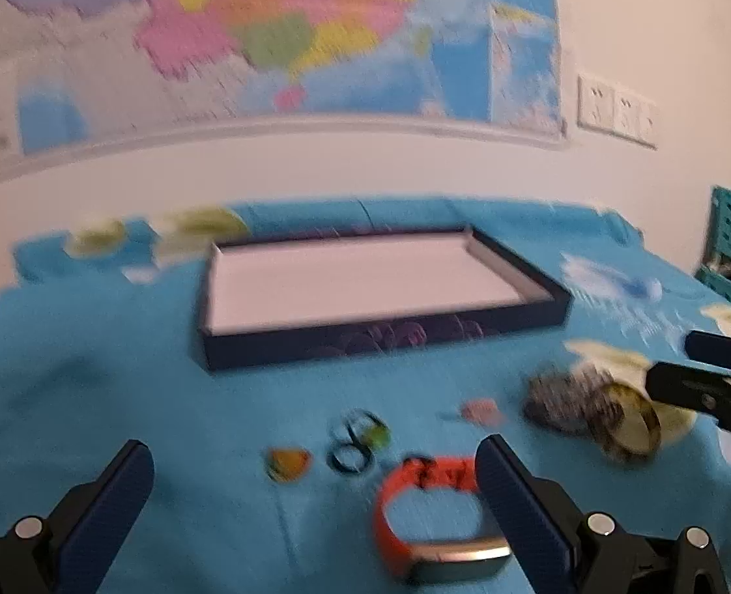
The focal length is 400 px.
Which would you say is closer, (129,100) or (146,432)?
(146,432)

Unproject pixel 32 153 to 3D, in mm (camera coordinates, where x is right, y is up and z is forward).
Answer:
(-410, 197, 353)

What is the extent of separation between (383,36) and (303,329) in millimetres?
395

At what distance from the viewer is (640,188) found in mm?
640

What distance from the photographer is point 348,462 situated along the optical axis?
0.186 metres

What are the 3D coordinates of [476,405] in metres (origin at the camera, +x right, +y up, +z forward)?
(0.069, -0.064, 0.231)

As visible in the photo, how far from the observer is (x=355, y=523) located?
15.5 cm

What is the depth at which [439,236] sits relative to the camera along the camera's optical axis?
458 mm

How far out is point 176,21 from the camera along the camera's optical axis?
0.350 m

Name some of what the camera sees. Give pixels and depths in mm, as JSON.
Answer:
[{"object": "blue patterned tablecloth", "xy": [193, 558], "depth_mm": 127}, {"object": "orange wristband", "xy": [384, 531], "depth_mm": 141}, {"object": "shallow dark-rimmed tray", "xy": [546, 306], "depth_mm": 302}, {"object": "coloured map", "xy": [245, 20], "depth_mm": 375}]

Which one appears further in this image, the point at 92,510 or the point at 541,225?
the point at 541,225

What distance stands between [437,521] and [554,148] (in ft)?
1.923

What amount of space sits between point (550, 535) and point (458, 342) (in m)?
0.228

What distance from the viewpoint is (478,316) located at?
0.935 ft

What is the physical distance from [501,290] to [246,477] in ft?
0.972

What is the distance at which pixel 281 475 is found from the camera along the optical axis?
173 mm

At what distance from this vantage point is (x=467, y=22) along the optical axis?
44.1 cm

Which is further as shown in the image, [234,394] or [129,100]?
[129,100]
